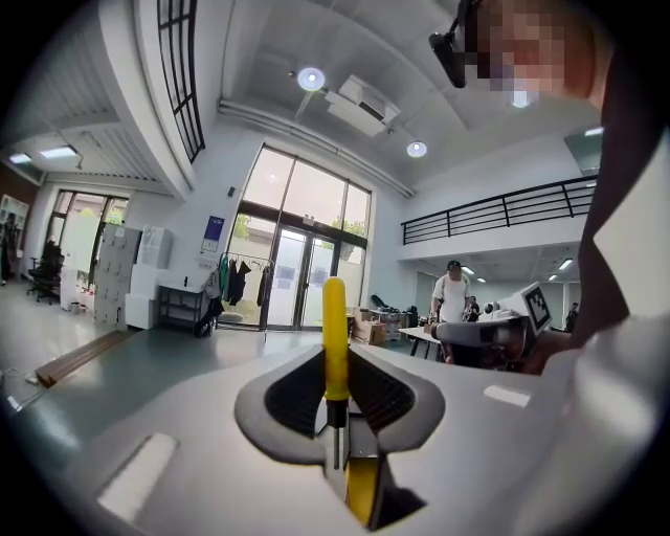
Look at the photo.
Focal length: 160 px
Question: Length of the straight line joining the table @ (420, 334) and pixel (369, 166)?
[A] 7.3 m
[B] 4.4 m
[C] 12.1 m
Answer: B

Question: what is distance of the table @ (420, 334) to the camera
[A] 2.8 m
[B] 1.7 m
[C] 8.0 m
[D] 4.7 m
Answer: B

Question: I want to know how far pixel (421, 223) is from the camera.
[A] 3.0 m
[B] 4.3 m
[C] 6.3 m
[D] 9.1 m
Answer: B

Question: How far into the scene is pixel (299, 272), counting from the camera?
[A] 2.3 m
[B] 5.7 m
[C] 8.9 m
[D] 3.6 m
Answer: D

Question: So is pixel (369, 166) further from the camera than 2 m, would you say?
[A] Yes
[B] No
Answer: A

Question: Does the camera see pixel (275, 340) from a shorter distance than pixel (303, 144)?
[A] No
[B] Yes
Answer: B

Question: What's the spatial distance between pixel (275, 340) and pixel (428, 183)?
[A] 16.3 m
[B] 9.8 m
[C] 3.6 m
[D] 5.9 m
Answer: D

Question: What is the distance between the camera and pixel (428, 183)?
[A] 2.0 m
[B] 4.2 m
Answer: B

